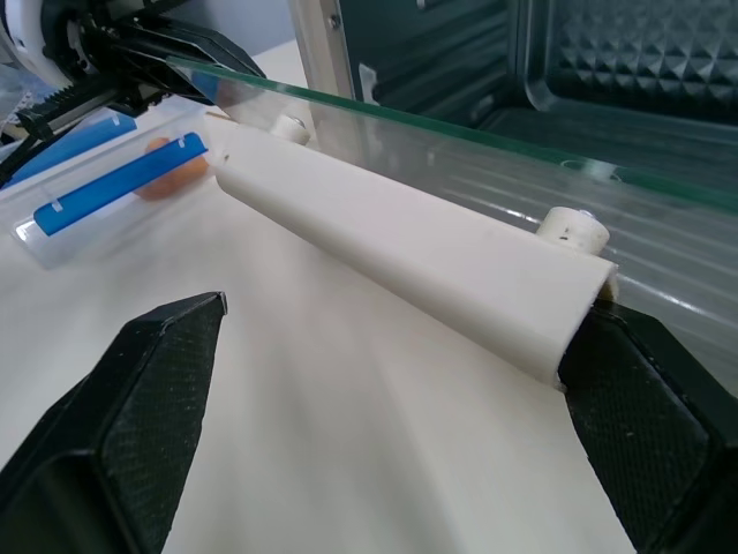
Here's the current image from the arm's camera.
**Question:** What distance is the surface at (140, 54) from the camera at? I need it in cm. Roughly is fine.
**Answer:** 19 cm

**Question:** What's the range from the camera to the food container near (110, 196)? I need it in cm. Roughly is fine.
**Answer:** 35 cm

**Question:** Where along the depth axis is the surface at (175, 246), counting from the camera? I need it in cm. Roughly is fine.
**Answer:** 35 cm

